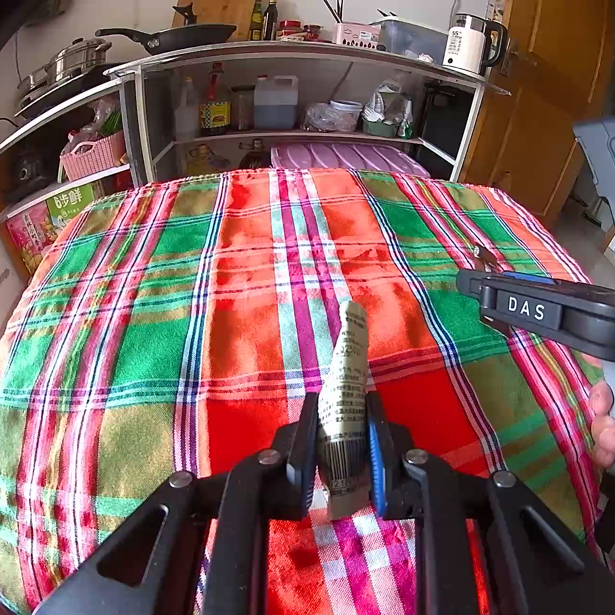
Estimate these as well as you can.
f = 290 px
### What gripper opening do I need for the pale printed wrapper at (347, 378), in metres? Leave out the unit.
0.017

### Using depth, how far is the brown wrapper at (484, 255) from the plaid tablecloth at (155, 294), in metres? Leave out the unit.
0.255

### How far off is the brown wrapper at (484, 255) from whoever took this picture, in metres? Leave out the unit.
0.227

